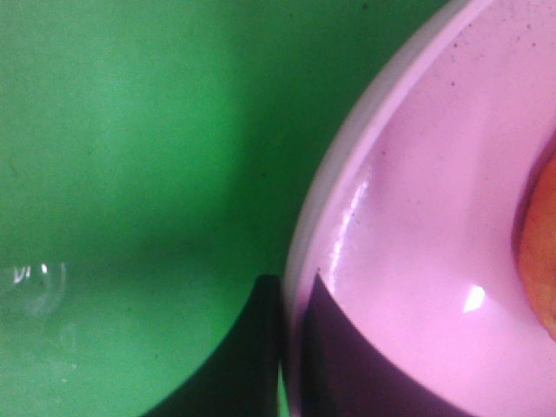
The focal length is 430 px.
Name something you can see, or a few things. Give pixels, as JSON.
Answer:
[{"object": "burger", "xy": [544, 260]}, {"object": "pink plate", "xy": [365, 148]}]

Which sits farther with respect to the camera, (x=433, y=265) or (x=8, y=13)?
(x=433, y=265)

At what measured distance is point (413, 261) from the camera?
5.10 inches

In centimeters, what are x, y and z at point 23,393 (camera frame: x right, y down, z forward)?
(-7.5, 5.9, 12.9)

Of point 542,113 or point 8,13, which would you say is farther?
point 542,113

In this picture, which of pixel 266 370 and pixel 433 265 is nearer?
pixel 266 370

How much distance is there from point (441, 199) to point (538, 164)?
0.032m

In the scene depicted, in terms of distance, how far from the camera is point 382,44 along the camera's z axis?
0.410 ft

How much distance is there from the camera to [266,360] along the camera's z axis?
0.253 ft

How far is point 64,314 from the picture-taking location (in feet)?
0.410

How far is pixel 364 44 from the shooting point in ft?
0.406

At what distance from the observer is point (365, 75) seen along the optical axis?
126 millimetres

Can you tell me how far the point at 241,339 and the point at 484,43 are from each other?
97mm

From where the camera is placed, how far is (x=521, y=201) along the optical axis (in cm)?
13.4

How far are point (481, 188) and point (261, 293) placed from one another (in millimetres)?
75

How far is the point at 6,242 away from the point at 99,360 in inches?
1.75

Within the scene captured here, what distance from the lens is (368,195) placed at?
12.1cm

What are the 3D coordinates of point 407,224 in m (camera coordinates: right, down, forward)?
(0.038, 0.010, 0.128)
